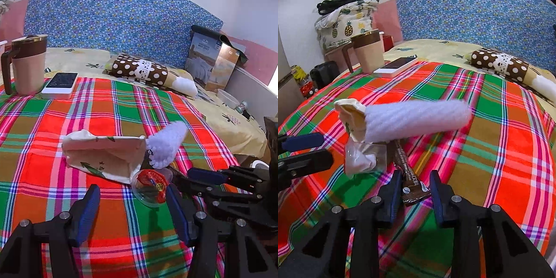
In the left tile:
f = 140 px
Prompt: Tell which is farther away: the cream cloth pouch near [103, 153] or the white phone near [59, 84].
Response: The white phone.

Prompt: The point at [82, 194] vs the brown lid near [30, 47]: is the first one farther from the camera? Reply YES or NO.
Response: NO.

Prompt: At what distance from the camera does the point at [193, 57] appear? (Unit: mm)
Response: Around 1186 millimeters.

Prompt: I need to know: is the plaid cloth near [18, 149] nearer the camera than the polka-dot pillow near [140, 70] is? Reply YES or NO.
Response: YES.

